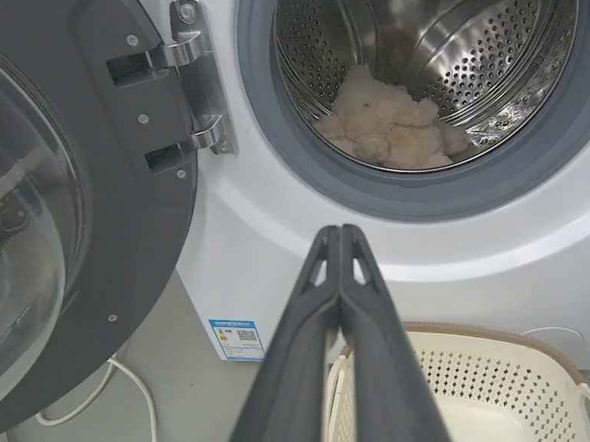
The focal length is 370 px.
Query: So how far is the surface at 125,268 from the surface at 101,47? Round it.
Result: 19 cm
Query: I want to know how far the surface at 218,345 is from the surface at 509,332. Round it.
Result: 45 cm
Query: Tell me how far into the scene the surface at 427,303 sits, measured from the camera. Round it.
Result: 47 cm
